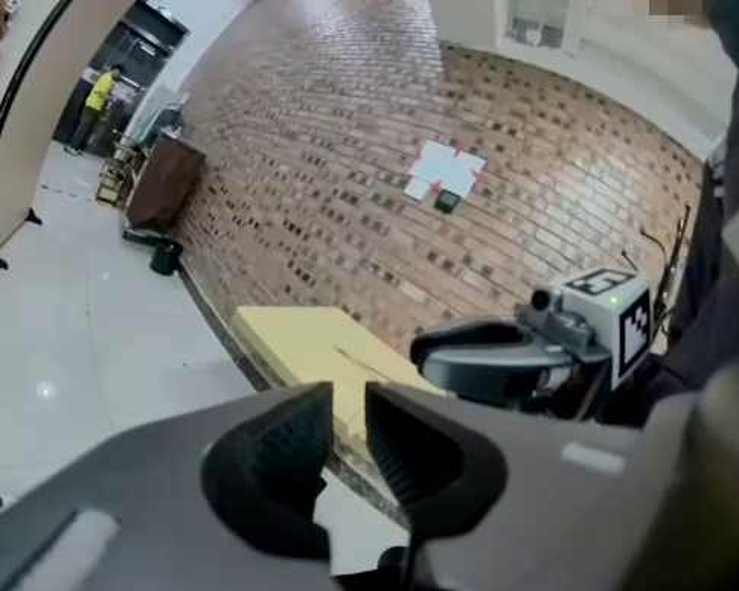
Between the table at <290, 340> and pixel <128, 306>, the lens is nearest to the table at <290, 340>.
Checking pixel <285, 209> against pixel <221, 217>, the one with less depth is pixel <285, 209>.
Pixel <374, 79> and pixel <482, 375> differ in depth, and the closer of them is pixel <482, 375>.
